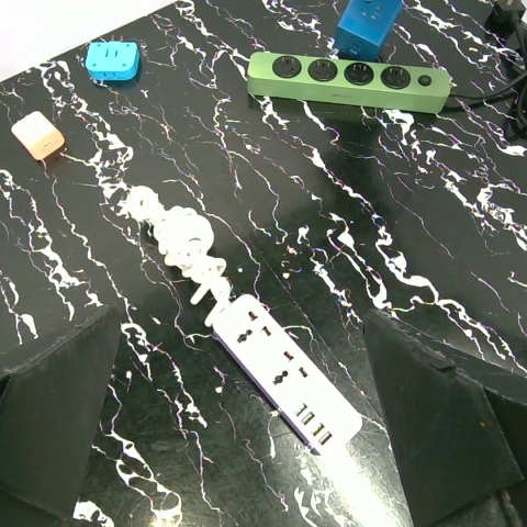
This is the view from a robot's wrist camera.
Question: In cm, what is the displacement from the camera's optical center to the white plug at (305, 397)? Use the axes x right, y down, z forward.
Answer: 5.2, 11.5, 37.8

